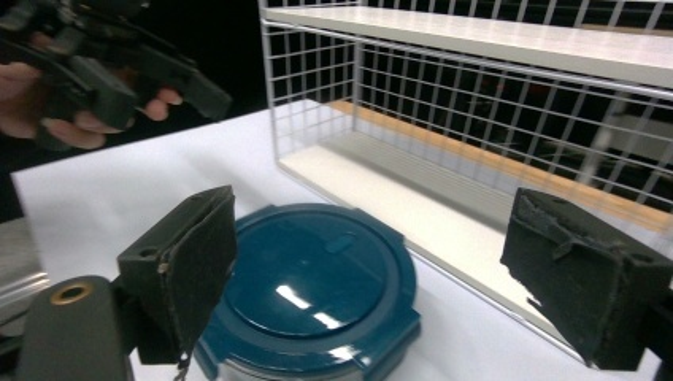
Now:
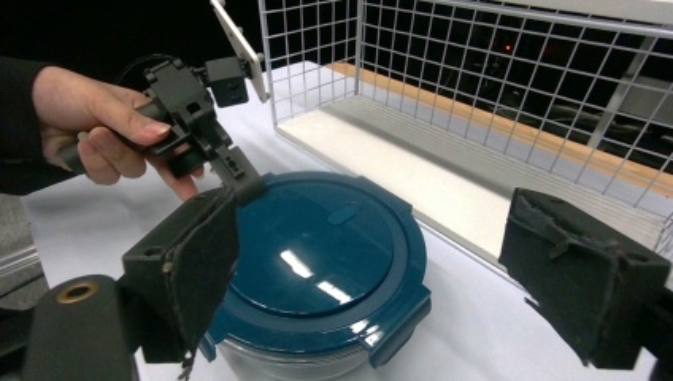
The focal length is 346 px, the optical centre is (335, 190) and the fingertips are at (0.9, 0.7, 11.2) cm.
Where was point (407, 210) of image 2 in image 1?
[400, 240]
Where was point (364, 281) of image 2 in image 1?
[357, 306]
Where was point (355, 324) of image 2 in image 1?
[349, 345]
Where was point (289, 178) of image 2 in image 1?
[289, 209]
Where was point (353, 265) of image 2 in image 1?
[347, 291]
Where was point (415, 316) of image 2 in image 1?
[406, 339]
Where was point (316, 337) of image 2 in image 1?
[312, 357]
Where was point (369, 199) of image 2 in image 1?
[363, 229]
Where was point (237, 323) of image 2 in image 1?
[238, 342]
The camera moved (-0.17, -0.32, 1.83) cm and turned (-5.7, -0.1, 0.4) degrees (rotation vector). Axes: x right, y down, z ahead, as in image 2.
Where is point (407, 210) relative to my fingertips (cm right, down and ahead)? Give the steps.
Match in image 1: (400, 240)
Lens distortion: small
With the camera's turn undone = (400, 240) rotated by (5.7, 0.1, -0.4) degrees = (400, 205)
Disparity in x = 400 - 407 = -7 px, too small to triangulate
Depth by eye ≈ 23.9 cm
Right of the camera = (x - centre x) · depth / focal length = (407 - 335) · 23.9 / 346 = 5.0 cm
Down from the camera = (y - centre y) · depth / focal length = (210 - 190) · 23.9 / 346 = 1.4 cm
From the fingertips = (right, down, depth) - fingertips = (5.0, 1.4, 23.9) - (0.9, 0.7, 11.2) = (4.1, 0.7, 12.7) cm
Between the fingers? no
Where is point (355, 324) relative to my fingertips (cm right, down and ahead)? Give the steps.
Match in image 1: (349, 345)
Lens distortion: small
With the camera's turn undone = (349, 345) rotated by (5.7, 0.1, -0.4) degrees = (350, 305)
Disparity in y = 305 - 324 = -19 px
Pixels from centre = 305 - 190 = 115 px
Depth = (focal length · move down - pixels from centre · move ahead) / disparity = (346 · (-0.32) - 115 · 1.83) / (-19) = (-110.72 - 210.45) / (-19) = -321.17 / (-19) = 16.9 cm
Right of the camera = (x - centre x) · depth / focal length = (355 - 335) · 16.9 / 346 = 1.0 cm
Down from the camera = (y - centre y) · depth / focal length = (324 - 190) · 16.9 / 346 = 6.5 cm
From the fingertips = (right, down, depth) - fingertips = (1.0, 6.5, 16.9) - (0.9, 0.7, 11.2) = (0.1, 5.8, 5.7) cm
Between the fingers? no
